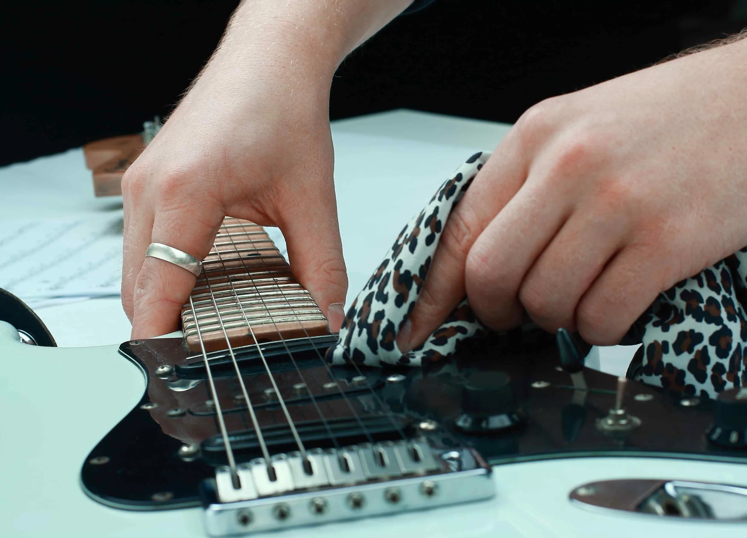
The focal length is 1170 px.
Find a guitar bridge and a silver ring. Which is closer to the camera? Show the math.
Guitar bridge: pixel (341, 486), depth ~ 28.7 cm
Silver ring: pixel (175, 257), depth ~ 44.5 cm
Comparison: 28.7 < 44.5
Closer: guitar bridge
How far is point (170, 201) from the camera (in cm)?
45.1
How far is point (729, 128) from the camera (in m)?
0.34
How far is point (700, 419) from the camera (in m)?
0.32
